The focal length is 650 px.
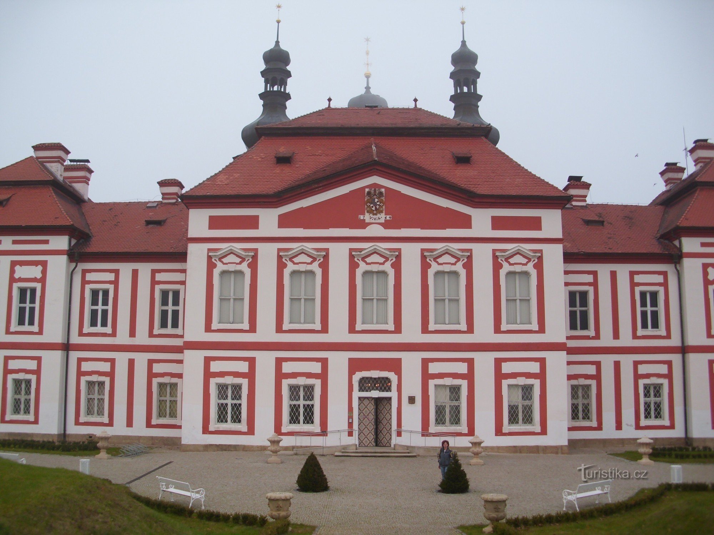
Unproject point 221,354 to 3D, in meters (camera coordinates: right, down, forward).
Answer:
(-5.54, 3.57, 26.47)

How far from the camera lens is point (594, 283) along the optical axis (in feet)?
99.6

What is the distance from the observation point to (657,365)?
29.7 meters

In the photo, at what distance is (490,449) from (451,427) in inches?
68.7

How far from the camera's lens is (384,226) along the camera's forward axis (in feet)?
88.3

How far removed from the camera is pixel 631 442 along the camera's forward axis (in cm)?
2911

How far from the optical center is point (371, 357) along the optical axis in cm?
2620

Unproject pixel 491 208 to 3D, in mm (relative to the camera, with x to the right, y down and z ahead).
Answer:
(5649, -2492, 27141)

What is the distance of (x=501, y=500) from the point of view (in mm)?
13969

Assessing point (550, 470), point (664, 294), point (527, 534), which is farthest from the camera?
point (664, 294)

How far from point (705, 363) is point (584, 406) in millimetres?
5704

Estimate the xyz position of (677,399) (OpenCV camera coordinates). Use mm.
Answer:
(14544, 5988, 29391)

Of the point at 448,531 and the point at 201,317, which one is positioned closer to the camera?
the point at 448,531

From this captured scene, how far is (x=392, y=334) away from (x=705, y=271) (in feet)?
49.5

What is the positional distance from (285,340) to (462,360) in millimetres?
7250

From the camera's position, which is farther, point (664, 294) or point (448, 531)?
point (664, 294)

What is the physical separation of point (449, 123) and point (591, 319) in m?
11.3

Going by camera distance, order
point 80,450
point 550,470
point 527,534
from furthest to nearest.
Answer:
point 80,450, point 550,470, point 527,534

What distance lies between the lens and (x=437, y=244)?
26.9 m

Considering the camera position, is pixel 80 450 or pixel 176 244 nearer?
pixel 80 450

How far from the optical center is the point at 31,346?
2922cm

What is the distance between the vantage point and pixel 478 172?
2850 cm

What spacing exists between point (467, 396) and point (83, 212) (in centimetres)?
2127
